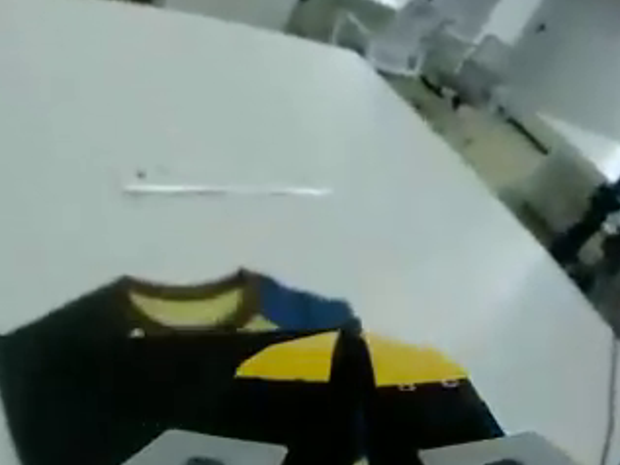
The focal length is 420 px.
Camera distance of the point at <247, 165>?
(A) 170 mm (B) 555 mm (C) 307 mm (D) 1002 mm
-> B
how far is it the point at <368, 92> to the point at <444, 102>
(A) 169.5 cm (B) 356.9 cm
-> B
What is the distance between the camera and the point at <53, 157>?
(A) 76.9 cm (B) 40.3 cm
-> B
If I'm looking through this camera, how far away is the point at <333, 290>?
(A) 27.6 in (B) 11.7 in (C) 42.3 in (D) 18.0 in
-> D
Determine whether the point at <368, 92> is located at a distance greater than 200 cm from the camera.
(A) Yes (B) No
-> B
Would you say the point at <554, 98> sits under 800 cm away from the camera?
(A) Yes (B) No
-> A
